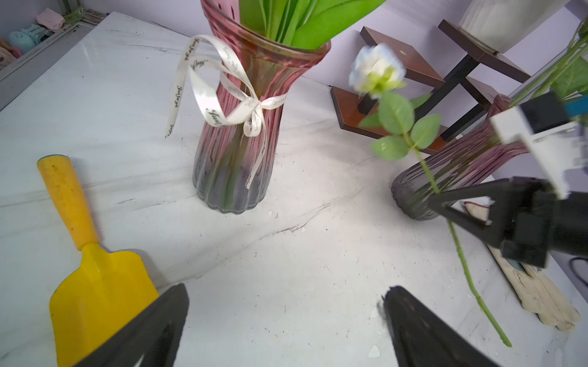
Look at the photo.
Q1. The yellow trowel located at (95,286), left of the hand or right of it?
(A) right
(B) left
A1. (B)

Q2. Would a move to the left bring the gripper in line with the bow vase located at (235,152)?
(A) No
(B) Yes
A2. (B)

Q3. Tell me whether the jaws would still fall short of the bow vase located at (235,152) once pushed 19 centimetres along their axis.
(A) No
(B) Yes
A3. (A)

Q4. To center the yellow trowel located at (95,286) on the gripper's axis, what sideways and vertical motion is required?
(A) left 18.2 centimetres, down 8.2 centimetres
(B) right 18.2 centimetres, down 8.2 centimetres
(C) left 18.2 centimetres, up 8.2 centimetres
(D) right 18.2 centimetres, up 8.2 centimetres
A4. (A)

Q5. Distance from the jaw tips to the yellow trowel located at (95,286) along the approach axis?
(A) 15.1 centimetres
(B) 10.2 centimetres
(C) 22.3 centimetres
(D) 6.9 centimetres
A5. (D)

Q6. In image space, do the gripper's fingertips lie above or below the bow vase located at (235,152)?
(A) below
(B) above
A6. (A)

